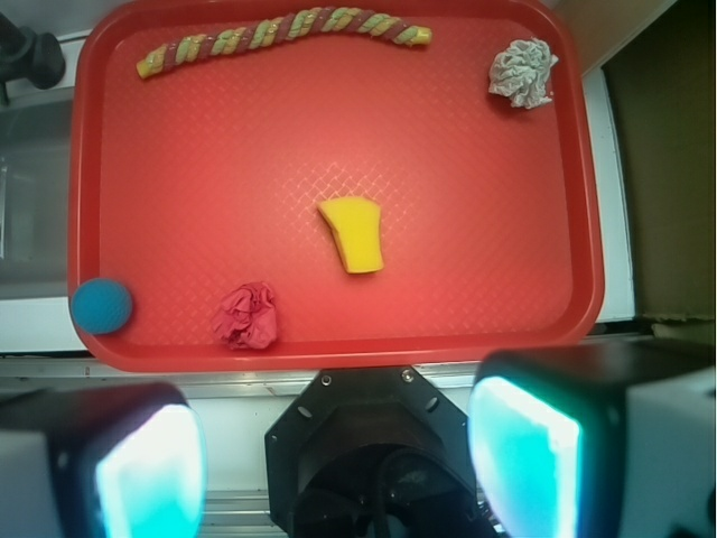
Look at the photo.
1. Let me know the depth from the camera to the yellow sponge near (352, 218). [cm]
The depth is 28 cm.
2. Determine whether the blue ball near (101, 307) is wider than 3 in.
no
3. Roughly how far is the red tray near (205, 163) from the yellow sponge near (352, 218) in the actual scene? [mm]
approx 127 mm
